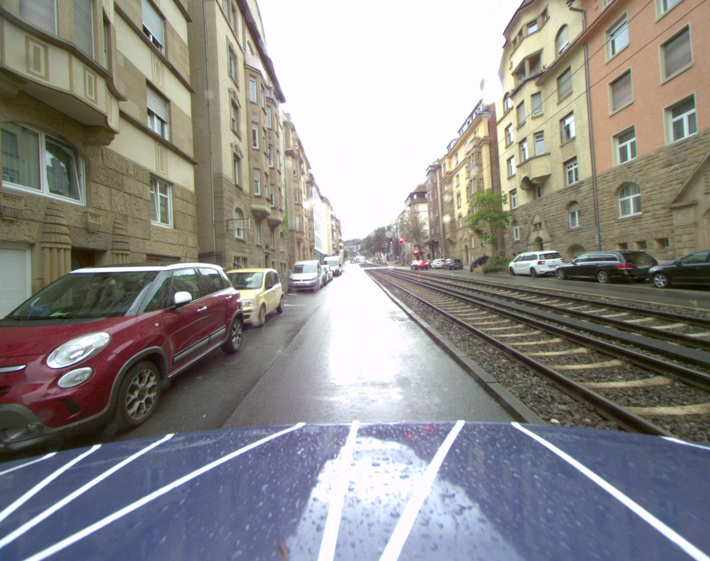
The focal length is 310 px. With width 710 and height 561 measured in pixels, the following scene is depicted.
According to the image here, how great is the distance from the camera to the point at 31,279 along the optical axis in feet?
21.7

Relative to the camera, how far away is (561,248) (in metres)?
24.2

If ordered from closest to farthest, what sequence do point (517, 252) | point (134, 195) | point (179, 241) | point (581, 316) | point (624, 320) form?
point (624, 320) < point (581, 316) < point (134, 195) < point (179, 241) < point (517, 252)

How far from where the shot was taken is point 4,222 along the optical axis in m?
5.99

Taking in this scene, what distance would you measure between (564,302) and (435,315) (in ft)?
15.0

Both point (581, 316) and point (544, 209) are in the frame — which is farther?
point (544, 209)

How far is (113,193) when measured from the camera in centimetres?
884

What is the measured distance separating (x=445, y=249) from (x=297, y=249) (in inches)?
1200

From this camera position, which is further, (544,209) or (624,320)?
(544,209)

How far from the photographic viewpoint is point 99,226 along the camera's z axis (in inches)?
328

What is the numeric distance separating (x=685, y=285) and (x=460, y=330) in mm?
10070

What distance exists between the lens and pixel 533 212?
27625 mm

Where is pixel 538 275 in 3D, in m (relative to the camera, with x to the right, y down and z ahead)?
(11.65, -0.32, 19.66)

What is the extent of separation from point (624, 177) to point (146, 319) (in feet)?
79.4

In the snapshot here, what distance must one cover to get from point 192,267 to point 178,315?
10.3 meters

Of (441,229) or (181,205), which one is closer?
(181,205)

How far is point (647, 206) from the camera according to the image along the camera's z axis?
659 inches

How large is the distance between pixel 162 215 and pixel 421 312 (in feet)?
34.1

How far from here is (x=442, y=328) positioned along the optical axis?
7.67 meters

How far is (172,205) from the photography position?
11.7 m

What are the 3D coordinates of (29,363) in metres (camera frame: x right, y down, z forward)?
(-2.69, 0.67, 2.61)

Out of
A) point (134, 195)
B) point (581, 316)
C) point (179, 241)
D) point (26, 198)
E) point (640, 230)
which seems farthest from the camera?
point (640, 230)

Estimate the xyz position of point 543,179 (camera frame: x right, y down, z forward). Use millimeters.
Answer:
(15686, -8421, 25325)
